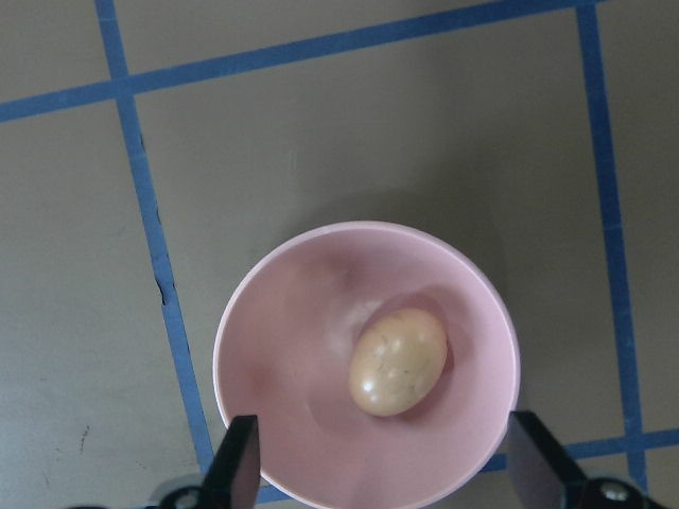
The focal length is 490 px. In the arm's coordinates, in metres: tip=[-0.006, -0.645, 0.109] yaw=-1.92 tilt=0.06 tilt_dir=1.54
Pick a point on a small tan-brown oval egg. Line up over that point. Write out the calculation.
Small tan-brown oval egg: pixel (399, 354)
Where the gripper would land: (377, 357)
Error right in the picture ≈ 0.010 m
Error up in the picture ≈ 0.002 m
Picture right, in the arm's axes = (cos(yaw), sin(yaw)) = (cos(-1.92), sin(-1.92)) = (-0.342, -0.940)
Picture up, in the arm's axes = (-sin(yaw), cos(yaw)) = (0.940, -0.342)
Move = error right * picture right + error up * picture up = 0.010 * (-0.342, -0.940) + 0.002 * (0.940, -0.342) = (-0.002, -0.010) m
New position = tip + move = (-0.006, -0.645) + (-0.002, -0.010) = (-0.008, -0.655) m
Distance to move = sqrt((-0.002)^2 + (-0.010)^2) = 0.010 m
Lined up before moving (within 0.02 m)? 0.010 < 0.02, so yes
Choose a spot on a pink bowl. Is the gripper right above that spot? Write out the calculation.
Pink bowl: pixel (295, 317)
Where the gripper would land: (377, 357)
Error right in the picture ≈ -0.042 m
Error up in the picture ≈ 0.015 m
Picture right, in the arm's axes = (cos(yaw), sin(yaw)) = (cos(-1.92), sin(-1.92)) = (-0.342, -0.940)
Picture up, in the arm's axes = (-sin(yaw), cos(yaw)) = (0.940, -0.342)
Move = error right * picture right + error up * picture up = -0.042 * (-0.342, -0.940) + 0.015 * (0.940, -0.342) = (0.028, 0.034) m
New position = tip + move = (-0.006, -0.645) + (0.028, 0.034) = (0.022, -0.611) m
Distance to move = sqrt(0.028^2 + 0.034^2) = 0.044 m
Lined up (within 0.02 m)? 0.044 >= 0.02, so no
